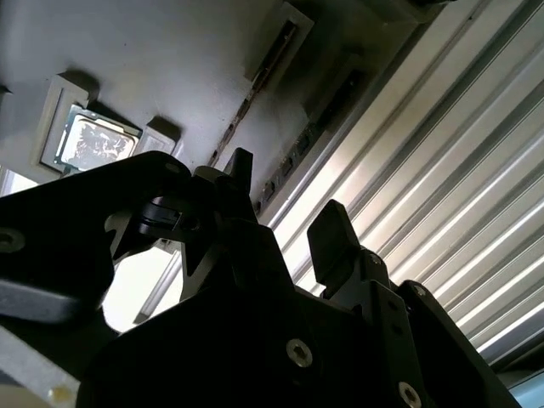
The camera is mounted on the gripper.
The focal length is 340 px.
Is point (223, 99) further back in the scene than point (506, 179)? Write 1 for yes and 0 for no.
0
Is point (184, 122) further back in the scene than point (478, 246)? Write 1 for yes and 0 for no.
0
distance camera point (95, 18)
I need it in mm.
158 mm.
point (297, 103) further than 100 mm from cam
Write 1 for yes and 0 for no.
1
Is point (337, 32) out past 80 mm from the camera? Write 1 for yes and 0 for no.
1
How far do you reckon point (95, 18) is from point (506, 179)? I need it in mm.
245 mm.
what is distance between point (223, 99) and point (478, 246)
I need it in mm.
196 mm.
